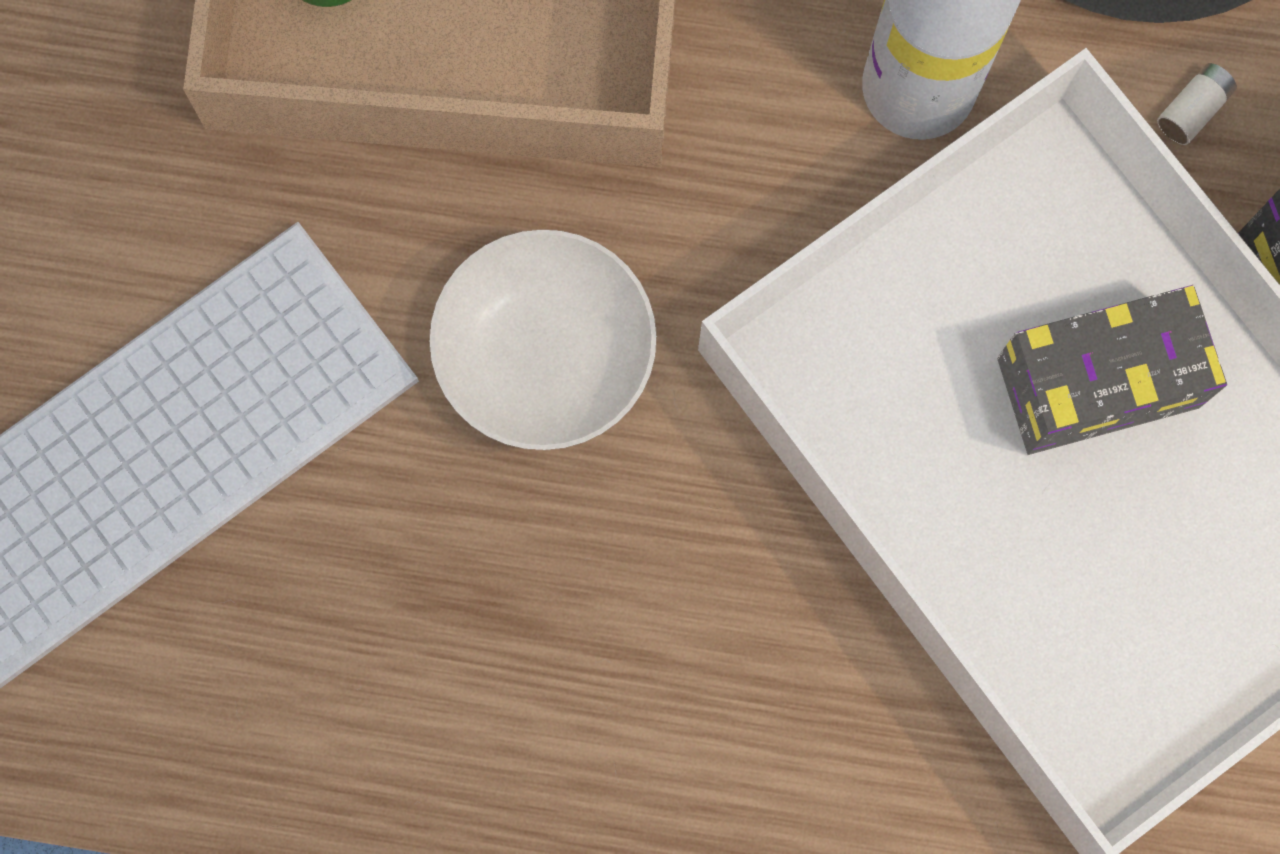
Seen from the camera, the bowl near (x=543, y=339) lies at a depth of 1.44 meters.
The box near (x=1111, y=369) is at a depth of 1.36 meters.
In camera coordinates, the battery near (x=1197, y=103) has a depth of 1.45 meters.
